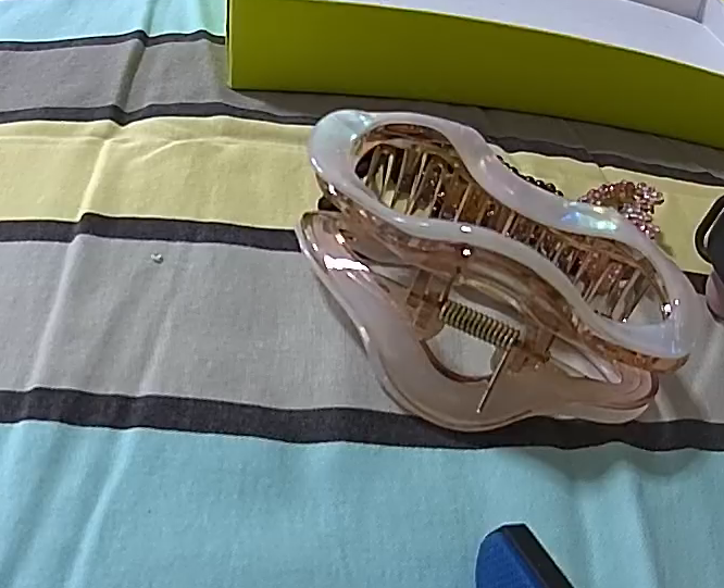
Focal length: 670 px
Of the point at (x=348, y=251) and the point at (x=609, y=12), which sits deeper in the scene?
the point at (x=609, y=12)
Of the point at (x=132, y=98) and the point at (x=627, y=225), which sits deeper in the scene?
the point at (x=132, y=98)
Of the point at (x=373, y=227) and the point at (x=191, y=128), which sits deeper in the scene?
the point at (x=191, y=128)
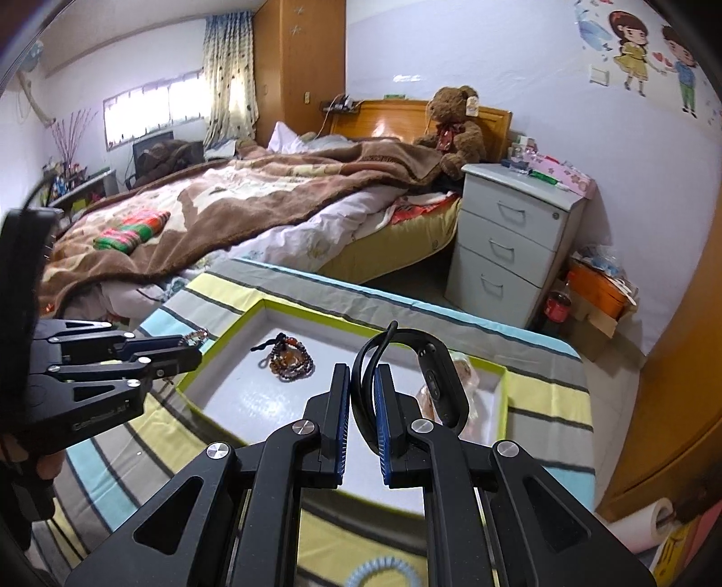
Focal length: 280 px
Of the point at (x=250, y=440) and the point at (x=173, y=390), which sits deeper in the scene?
the point at (x=173, y=390)
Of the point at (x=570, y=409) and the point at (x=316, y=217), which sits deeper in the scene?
the point at (x=316, y=217)
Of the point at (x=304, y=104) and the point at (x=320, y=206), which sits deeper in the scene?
the point at (x=304, y=104)
